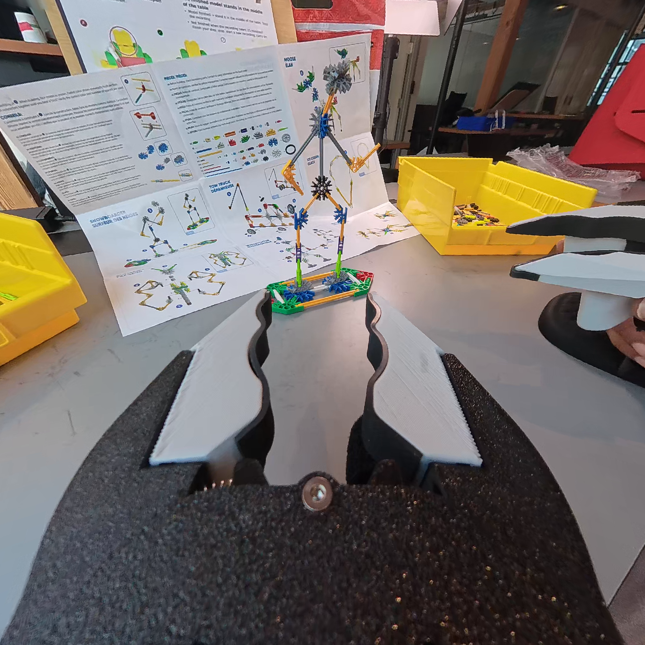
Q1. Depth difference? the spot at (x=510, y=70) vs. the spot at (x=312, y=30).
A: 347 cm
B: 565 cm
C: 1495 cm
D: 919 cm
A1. A

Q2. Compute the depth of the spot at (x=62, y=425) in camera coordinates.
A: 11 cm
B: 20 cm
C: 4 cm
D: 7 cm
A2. B

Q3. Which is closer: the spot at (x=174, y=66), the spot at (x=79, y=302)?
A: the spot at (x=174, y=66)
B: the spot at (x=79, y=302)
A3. B

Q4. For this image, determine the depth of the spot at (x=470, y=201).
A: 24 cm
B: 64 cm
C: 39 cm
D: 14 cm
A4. B

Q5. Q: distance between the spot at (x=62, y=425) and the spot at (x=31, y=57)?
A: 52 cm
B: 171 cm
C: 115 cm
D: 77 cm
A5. B

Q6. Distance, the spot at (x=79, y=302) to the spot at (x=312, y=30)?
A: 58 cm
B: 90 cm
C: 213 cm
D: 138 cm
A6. A

